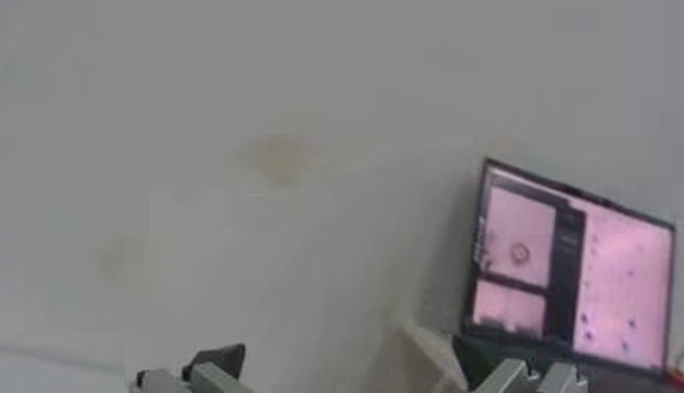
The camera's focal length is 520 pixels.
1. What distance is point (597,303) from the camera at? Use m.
About 0.73m.
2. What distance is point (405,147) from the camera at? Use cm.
Its depth is about 71cm.
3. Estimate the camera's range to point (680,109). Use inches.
Point (680,109) sits about 33in away.
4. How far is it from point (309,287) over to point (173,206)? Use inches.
I get 8in.
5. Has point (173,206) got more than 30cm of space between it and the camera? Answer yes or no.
Yes.
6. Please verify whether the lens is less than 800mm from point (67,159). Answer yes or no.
Yes.
